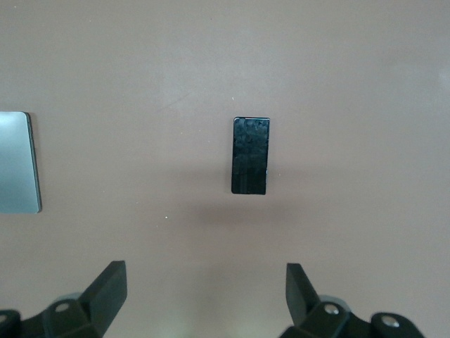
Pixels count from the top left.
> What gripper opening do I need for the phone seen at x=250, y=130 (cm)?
7.1 cm.
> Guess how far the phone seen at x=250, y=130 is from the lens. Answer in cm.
55.0 cm.
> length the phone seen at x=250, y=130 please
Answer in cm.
15.7 cm.
